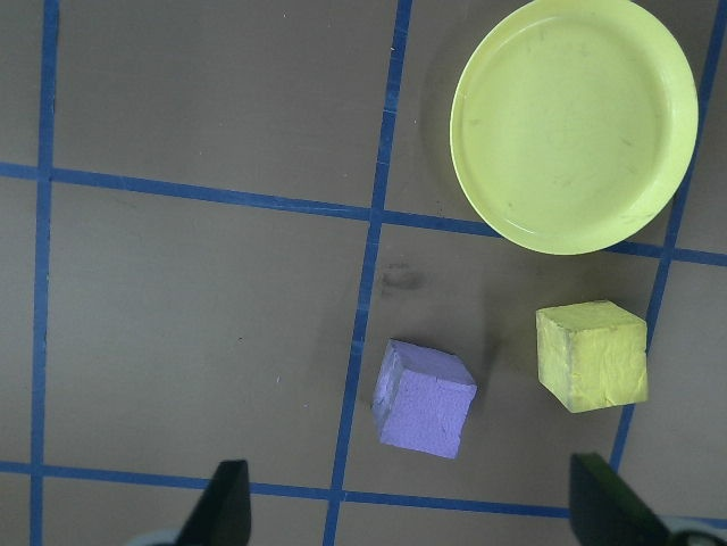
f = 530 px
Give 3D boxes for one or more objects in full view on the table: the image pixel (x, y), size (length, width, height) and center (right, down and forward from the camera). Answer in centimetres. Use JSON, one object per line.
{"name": "purple cube", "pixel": [423, 396], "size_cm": [6.2, 6.1, 6.2], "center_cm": [4.1, 9.0, 39.7]}
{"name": "yellow cube", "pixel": [592, 355], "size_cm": [6.5, 6.2, 5.9], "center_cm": [16.9, 5.9, 40.0]}

